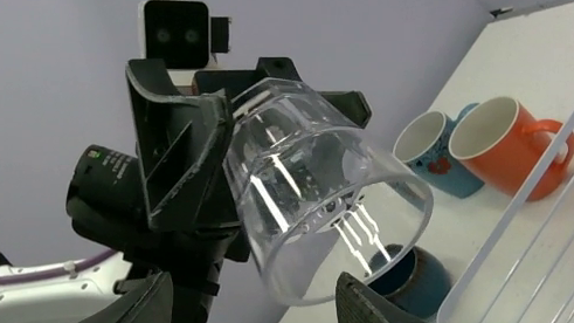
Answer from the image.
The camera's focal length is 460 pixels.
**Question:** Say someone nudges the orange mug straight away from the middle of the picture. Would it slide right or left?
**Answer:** right

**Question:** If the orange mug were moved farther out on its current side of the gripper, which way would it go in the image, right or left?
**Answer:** right

